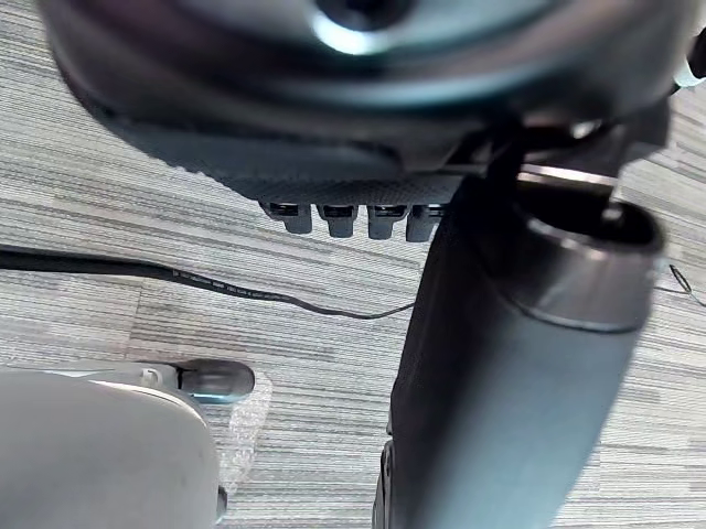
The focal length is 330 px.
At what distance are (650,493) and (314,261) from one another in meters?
1.000

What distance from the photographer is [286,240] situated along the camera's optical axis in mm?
597

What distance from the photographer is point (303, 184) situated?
0.226ft

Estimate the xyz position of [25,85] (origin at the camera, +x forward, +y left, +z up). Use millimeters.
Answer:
(507, 546, 317)

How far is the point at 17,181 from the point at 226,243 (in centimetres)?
31.6

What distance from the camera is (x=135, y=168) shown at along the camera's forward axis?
541 mm

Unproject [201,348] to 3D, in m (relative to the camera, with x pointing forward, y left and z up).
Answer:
(0.543, 0.273, -0.110)

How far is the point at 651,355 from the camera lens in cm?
85.4

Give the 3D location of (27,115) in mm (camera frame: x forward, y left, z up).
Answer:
(504, 537, 265)

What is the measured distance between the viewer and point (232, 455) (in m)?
0.562

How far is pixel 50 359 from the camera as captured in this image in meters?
0.485

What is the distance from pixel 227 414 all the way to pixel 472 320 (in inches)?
24.26

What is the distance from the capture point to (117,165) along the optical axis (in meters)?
0.534

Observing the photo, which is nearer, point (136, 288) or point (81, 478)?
point (81, 478)

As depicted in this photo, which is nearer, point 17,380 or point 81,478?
point 81,478

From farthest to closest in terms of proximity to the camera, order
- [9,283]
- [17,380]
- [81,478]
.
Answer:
[9,283] → [17,380] → [81,478]

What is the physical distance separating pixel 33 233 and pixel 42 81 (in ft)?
0.829

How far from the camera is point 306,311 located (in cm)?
60.7

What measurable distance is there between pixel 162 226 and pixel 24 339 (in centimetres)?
25.4

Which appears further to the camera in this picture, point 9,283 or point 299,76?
point 9,283

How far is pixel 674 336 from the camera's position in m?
0.885

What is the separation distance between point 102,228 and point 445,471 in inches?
25.37

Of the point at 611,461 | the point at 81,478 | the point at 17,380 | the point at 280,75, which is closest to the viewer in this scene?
the point at 280,75
